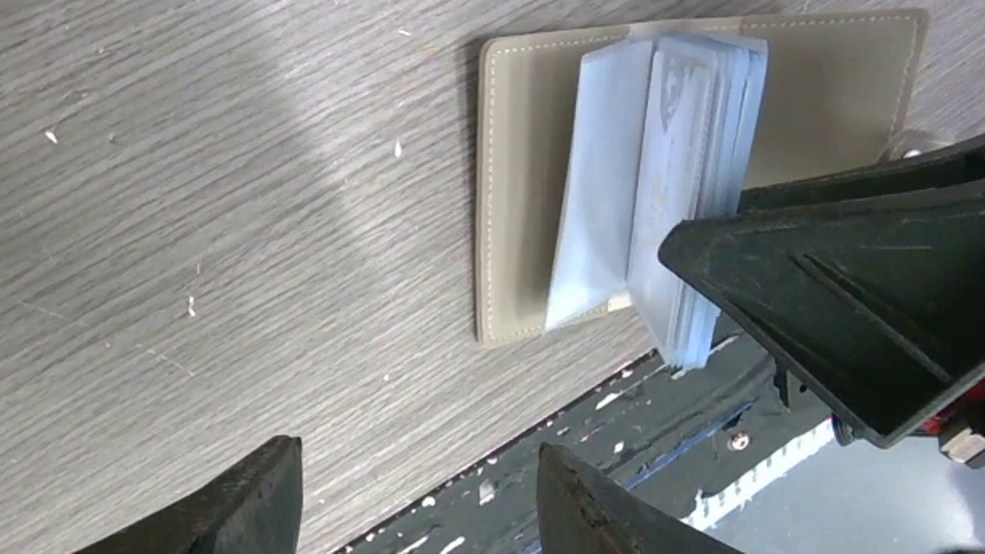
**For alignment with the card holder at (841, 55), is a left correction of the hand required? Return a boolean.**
False

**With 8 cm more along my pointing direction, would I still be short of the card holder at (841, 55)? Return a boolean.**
True

